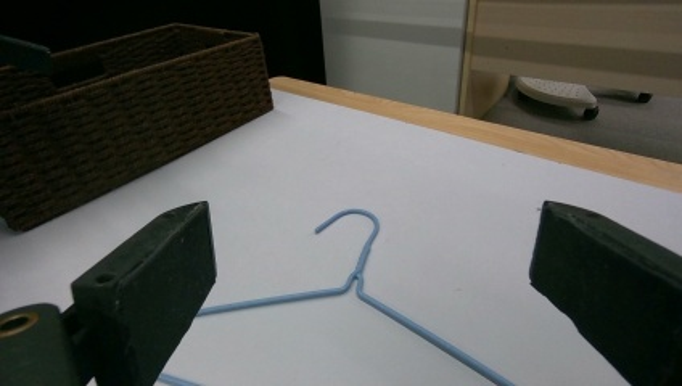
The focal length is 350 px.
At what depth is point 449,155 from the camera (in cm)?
42.0

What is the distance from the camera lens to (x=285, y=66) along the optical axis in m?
1.56

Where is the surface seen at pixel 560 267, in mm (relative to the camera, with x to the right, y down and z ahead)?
(52, 18, 82)

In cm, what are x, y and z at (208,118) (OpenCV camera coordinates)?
(-18.8, -10.6, 49.7)

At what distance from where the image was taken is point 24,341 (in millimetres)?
50

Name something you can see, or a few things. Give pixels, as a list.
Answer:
- hanger [354,280]

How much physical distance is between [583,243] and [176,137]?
48.6 cm

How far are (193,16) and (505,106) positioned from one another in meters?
1.46

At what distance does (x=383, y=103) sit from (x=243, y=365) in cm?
47.3

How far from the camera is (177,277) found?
74 millimetres

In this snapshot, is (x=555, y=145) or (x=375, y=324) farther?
(x=555, y=145)

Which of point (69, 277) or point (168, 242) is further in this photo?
point (69, 277)

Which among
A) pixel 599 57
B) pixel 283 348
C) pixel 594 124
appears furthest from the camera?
pixel 594 124

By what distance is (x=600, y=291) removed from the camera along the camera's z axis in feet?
0.24

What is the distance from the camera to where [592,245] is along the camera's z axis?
7.3 centimetres

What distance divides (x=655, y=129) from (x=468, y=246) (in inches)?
66.69

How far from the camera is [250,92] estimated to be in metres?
0.54

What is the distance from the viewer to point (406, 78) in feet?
5.17
